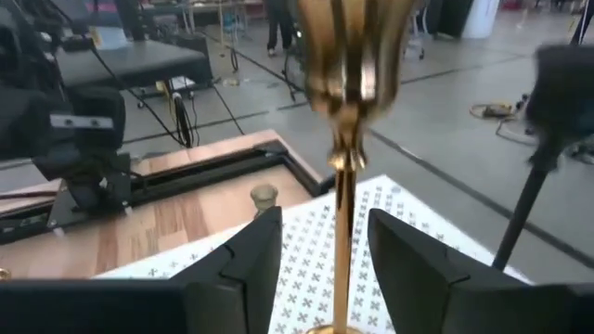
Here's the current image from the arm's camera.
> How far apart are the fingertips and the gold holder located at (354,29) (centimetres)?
Looks like 6.6 cm.
